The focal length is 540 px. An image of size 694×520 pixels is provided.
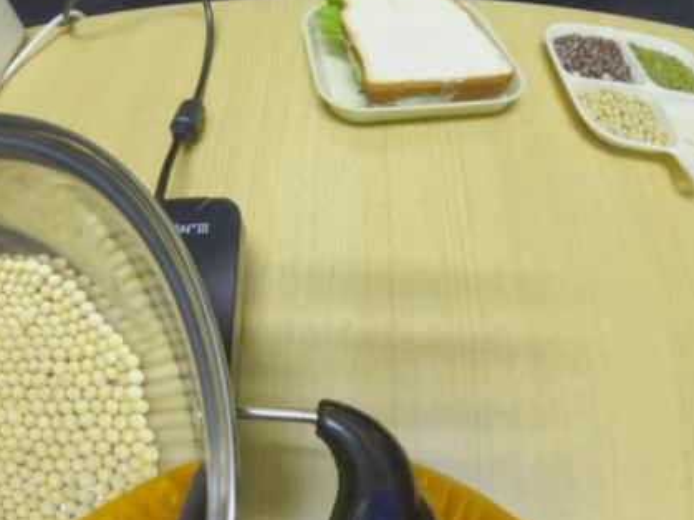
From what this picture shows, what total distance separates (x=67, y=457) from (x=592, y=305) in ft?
0.909

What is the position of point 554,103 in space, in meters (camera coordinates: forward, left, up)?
(0.371, -0.161, 0.134)

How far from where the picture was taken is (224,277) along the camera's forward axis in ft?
0.750

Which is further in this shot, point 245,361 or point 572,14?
point 572,14

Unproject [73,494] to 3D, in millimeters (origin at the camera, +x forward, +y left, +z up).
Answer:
(163, 100, -101)

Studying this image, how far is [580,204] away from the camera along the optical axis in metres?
0.321

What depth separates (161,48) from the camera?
0.415m

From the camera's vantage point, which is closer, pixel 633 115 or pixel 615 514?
pixel 615 514

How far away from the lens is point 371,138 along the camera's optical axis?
0.352 metres

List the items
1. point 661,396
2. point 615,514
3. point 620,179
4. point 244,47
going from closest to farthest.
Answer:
point 615,514 → point 661,396 → point 620,179 → point 244,47

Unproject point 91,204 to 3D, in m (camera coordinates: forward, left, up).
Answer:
(0.169, 0.088, 0.022)

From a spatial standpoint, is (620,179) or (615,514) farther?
(620,179)

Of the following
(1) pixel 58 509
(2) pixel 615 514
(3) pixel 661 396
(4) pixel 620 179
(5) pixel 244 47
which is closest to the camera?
(1) pixel 58 509

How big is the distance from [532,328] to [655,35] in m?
0.394

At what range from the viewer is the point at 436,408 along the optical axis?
10.04 inches

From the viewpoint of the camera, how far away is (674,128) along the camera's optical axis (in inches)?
13.28

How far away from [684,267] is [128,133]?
397 millimetres

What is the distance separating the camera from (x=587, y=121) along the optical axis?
0.338 metres

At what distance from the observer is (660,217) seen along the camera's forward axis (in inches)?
12.37

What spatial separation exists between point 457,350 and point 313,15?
30.5 cm

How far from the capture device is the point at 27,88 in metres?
0.396

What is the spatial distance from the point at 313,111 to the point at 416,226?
0.418ft

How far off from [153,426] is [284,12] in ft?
1.383
